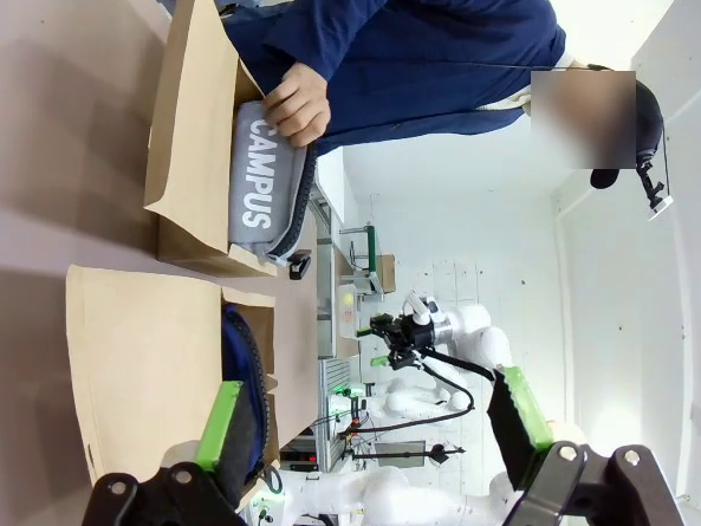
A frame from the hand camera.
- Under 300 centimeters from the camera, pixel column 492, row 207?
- no
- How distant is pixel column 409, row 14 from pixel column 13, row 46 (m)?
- about 0.576 meters
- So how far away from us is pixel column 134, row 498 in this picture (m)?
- about 0.079 meters
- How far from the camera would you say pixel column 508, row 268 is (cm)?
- about 369.1 centimeters
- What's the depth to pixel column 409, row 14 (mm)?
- about 611 millimeters
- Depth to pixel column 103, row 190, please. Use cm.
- about 34.8 centimeters
